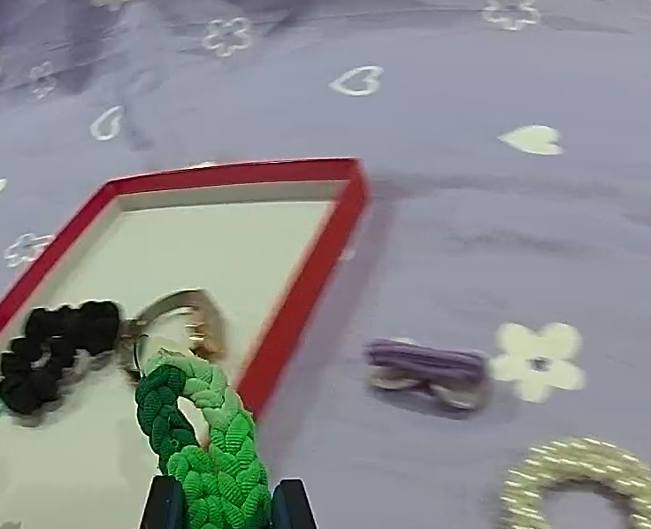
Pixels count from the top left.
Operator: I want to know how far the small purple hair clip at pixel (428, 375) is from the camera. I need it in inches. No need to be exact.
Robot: ~8 inches
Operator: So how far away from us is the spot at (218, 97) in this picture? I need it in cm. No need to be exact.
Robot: ~43 centimetres
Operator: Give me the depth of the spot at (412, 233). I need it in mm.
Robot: ~288 millimetres
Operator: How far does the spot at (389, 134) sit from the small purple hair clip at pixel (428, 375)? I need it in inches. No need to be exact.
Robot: ~7 inches
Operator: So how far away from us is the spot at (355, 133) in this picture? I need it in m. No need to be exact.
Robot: ~0.36 metres
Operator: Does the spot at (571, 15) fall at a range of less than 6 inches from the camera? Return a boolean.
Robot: False
